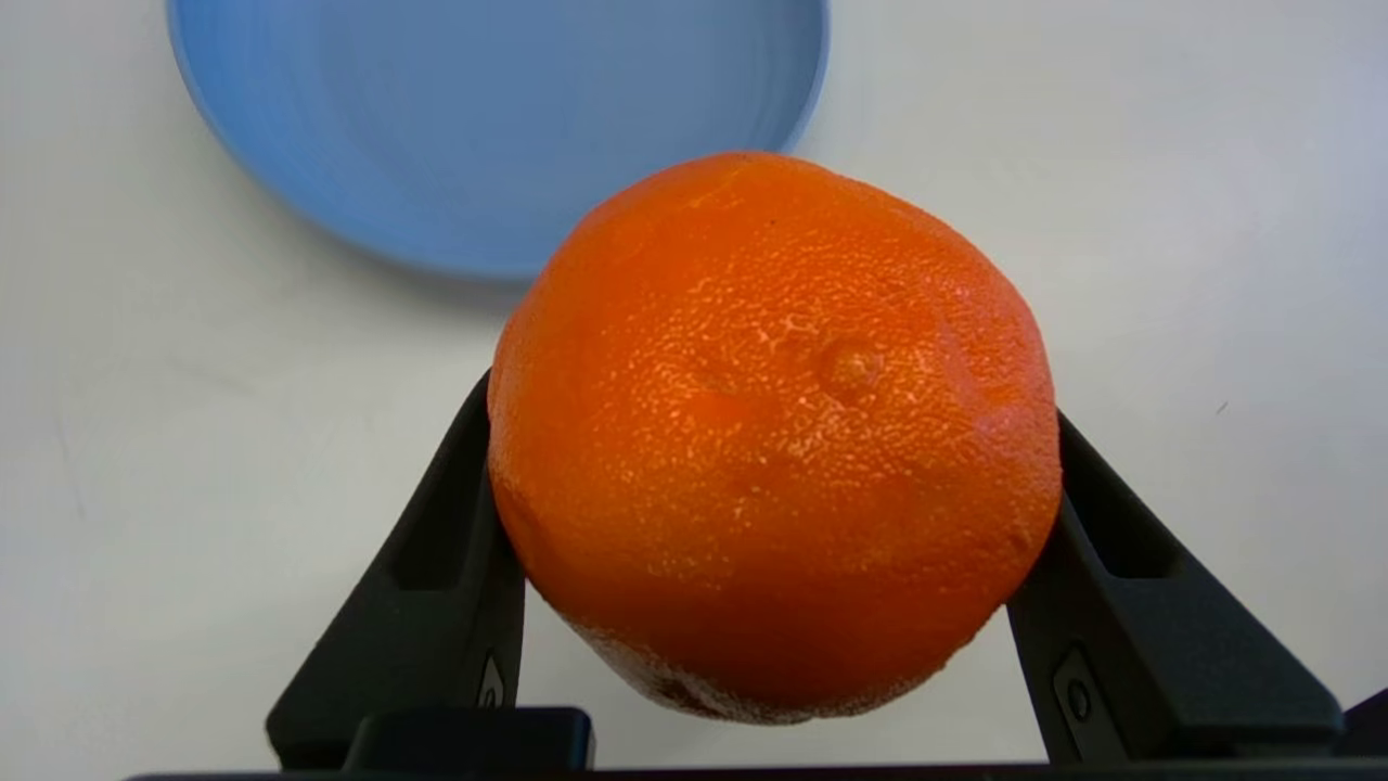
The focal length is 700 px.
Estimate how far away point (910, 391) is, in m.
0.064
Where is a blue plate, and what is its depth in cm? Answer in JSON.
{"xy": [440, 120], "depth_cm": 22.9}
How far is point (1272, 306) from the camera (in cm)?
26.4
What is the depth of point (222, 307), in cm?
20.8
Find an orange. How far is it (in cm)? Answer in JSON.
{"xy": [773, 457], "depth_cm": 6.2}
